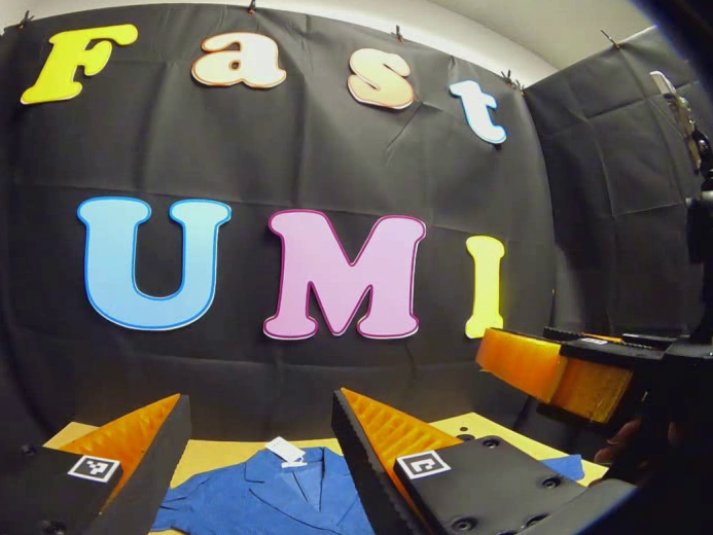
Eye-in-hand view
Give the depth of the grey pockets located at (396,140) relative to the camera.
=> not visible
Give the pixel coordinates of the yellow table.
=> (212,459)
